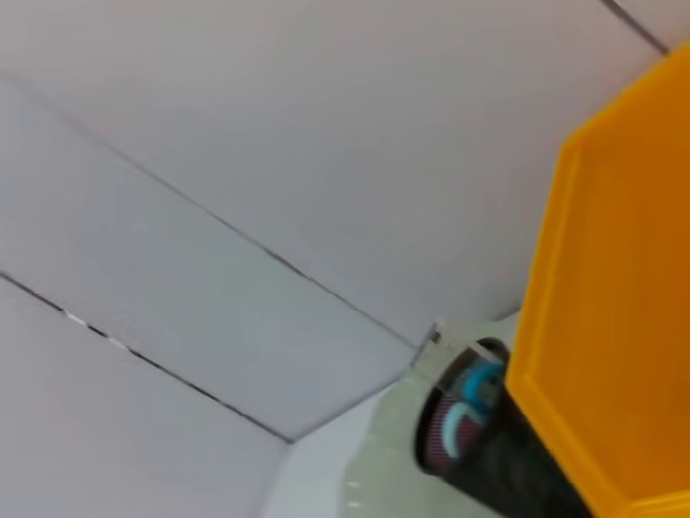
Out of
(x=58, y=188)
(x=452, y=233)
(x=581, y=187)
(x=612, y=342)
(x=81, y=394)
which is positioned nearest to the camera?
(x=612, y=342)

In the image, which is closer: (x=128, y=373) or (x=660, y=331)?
(x=660, y=331)

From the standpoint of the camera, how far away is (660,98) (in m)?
0.352

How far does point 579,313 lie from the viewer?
12.35 inches

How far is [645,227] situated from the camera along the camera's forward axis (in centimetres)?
37.5

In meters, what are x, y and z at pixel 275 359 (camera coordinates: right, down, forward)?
(-0.098, 0.127, 0.834)

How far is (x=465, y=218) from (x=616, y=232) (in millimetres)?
189

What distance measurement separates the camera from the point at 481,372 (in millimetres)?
327

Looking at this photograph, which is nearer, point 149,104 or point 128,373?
point 149,104

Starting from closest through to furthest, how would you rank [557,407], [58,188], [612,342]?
[557,407] → [612,342] → [58,188]

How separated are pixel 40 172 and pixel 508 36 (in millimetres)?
530

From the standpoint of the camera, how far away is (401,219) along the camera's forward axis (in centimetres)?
56.9

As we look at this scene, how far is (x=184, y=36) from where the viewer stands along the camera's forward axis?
1.673ft

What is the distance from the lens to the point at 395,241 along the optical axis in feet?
1.940

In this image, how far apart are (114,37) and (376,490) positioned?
43.0 cm

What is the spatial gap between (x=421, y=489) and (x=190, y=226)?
35.1 centimetres

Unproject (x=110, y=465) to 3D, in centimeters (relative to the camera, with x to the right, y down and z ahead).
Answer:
(-32.4, 27.5, 88.5)

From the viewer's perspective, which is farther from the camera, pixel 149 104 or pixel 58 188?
pixel 58 188

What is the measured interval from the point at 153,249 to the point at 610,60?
0.526 meters

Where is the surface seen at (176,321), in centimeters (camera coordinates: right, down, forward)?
(-22.8, 7.9, 85.0)

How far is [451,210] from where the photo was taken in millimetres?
540

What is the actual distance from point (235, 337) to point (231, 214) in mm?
231

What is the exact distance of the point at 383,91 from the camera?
0.479 m
